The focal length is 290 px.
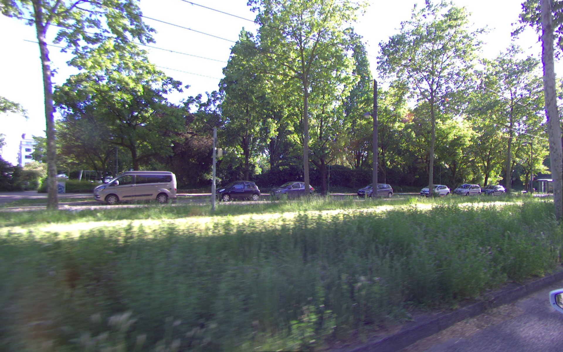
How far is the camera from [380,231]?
507cm

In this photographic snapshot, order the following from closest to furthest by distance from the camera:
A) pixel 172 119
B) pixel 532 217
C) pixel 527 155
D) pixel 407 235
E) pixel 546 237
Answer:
1. pixel 407 235
2. pixel 546 237
3. pixel 532 217
4. pixel 172 119
5. pixel 527 155

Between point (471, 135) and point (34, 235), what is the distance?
44.4 m

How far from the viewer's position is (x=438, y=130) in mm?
34644

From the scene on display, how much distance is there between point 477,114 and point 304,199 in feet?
72.4

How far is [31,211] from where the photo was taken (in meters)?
9.76

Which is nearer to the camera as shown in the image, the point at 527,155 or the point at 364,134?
the point at 364,134

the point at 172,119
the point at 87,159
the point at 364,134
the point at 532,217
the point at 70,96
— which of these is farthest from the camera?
the point at 364,134

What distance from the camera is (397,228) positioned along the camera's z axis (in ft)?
15.1

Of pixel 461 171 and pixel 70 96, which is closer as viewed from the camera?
pixel 70 96

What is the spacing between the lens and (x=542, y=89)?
737 cm

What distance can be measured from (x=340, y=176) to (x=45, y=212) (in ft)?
117

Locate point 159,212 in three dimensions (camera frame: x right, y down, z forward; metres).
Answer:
(-4.62, 1.21, 10.69)

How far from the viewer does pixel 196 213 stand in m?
10.9

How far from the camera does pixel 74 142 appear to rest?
27.7 m

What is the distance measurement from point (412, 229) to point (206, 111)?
2416cm

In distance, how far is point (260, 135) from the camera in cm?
2660

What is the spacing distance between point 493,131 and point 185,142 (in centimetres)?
4374

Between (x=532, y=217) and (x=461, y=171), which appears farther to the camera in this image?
(x=461, y=171)

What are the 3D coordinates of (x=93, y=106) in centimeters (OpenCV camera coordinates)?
(-1165, -419, 1768)

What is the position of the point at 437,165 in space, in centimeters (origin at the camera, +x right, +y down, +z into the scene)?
(2713, -210, 5101)

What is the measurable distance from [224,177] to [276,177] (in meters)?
6.63

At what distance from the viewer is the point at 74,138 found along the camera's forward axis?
2818 centimetres
